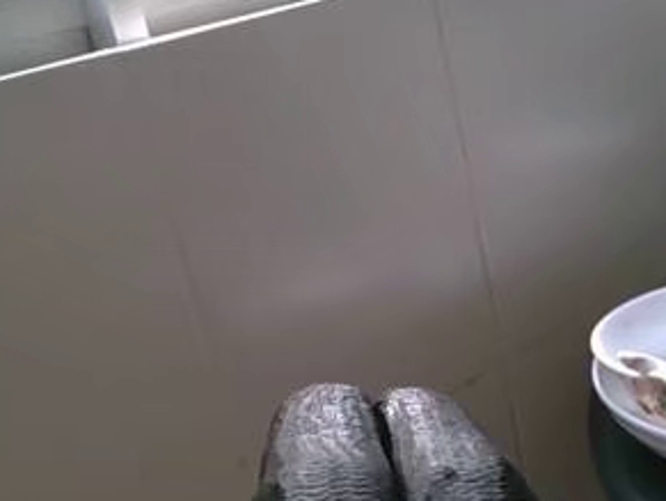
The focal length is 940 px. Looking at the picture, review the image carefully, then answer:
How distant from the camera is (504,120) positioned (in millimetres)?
561

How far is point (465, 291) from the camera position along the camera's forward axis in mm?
551

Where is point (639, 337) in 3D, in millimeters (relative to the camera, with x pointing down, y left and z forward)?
(45, -158, 480)

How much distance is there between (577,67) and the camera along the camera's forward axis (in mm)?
598

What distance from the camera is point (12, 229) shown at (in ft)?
1.268

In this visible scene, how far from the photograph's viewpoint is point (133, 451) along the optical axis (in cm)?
42.6

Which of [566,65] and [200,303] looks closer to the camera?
[200,303]

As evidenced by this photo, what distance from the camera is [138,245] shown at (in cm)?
42.2

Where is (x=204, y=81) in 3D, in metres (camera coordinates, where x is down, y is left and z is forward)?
(-0.078, 0.059, 0.438)

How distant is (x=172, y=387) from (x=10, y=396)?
0.253 ft

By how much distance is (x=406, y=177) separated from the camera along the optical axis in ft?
1.698

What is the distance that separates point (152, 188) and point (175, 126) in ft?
0.100

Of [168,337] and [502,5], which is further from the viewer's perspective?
[502,5]

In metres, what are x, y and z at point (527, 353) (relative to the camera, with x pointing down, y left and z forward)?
(0.065, -0.123, 0.586)

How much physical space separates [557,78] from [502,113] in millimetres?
54

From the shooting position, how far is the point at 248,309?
0.459m

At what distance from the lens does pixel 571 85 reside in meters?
0.596

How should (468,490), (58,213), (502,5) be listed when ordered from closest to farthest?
(468,490), (58,213), (502,5)

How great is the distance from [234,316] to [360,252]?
8.4 centimetres

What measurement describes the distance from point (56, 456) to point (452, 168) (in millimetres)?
270

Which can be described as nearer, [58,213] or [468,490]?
[468,490]

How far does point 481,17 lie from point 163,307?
254mm

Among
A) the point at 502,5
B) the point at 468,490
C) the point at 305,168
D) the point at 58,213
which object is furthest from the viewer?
the point at 502,5
